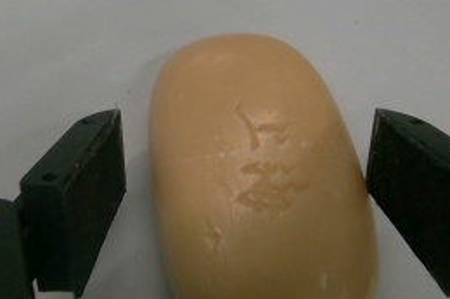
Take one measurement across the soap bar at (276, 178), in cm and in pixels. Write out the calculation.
True span ~ 5.1 cm
Edge pixels: (154, 190), (359, 170)
Apparent span = sqrt((359 - 154)**2 + (190 - 170)**2) = 206 px
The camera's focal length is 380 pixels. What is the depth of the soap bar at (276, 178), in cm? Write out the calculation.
Distance from the camera = focal length * true span / apparent span = 380 * 5.1 / 206 = 9.4 cm
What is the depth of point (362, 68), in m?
0.14
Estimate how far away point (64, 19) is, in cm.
14.1
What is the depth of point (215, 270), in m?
0.09
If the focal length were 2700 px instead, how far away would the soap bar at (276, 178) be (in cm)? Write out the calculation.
Distance from the camera = focal length * true span / apparent span = 2700 * 5.1 / 206 = 66.8 cm
